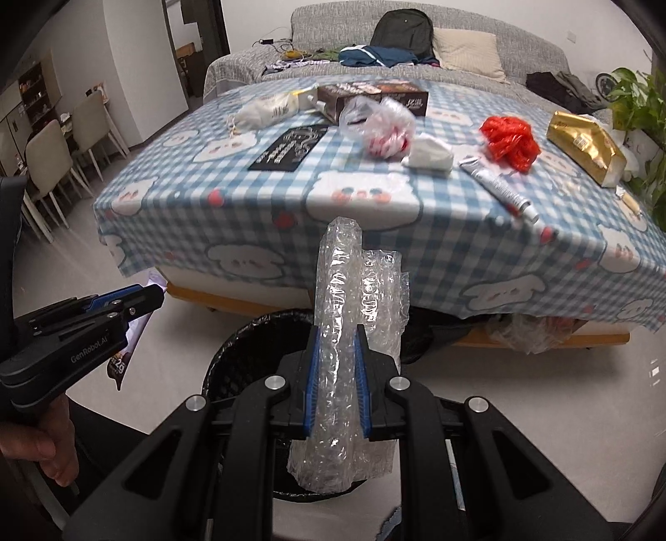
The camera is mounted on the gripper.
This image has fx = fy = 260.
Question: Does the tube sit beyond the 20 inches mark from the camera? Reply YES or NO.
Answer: NO

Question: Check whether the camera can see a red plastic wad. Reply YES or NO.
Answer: YES

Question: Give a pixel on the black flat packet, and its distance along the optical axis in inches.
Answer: (289, 145), 11.1 inches

